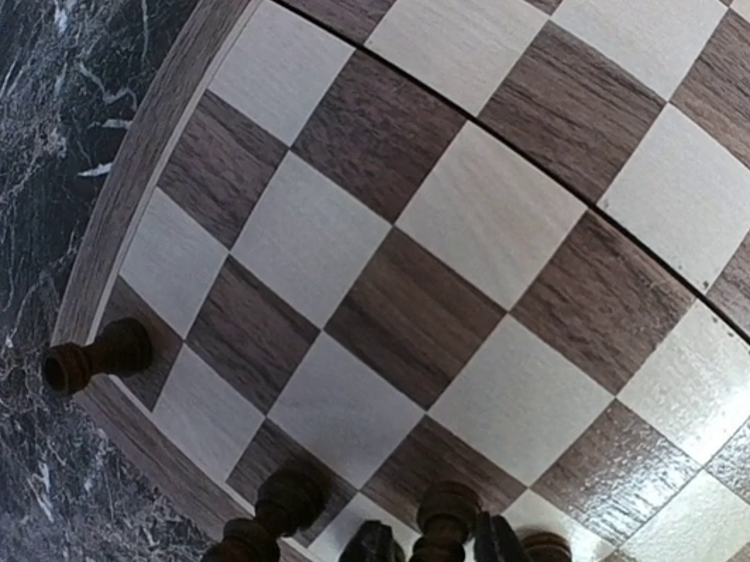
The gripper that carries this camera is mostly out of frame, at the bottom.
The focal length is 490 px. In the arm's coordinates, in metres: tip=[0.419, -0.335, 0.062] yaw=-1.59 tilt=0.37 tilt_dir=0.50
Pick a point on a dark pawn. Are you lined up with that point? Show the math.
Dark pawn: at (120, 351)
Going straight down, the gripper lands at: (435, 538)
Error right in the picture ~ -0.088 m
Error up in the picture ~ 0.035 m
Picture right, in the arm's axes = (cos(yaw), sin(yaw)) = (cos(-1.59), sin(-1.59)) = (-0.019, -1.000)
Picture up, in the arm's axes = (-sin(yaw), cos(yaw)) = (1.000, -0.019)
Move = error right * picture right + error up * picture up = -0.088 * (-0.019, -1.000) + 0.035 * (1.000, -0.019) = (0.037, 0.087) m
Goal = tip + move = (0.419, -0.335) + (0.037, 0.087) = (0.456, -0.248) m
Length of the move = sqrt(0.037**2 + 0.087**2) = 0.095 m
Lined up (within 0.02 m)? 0.095 >= 0.02, so no
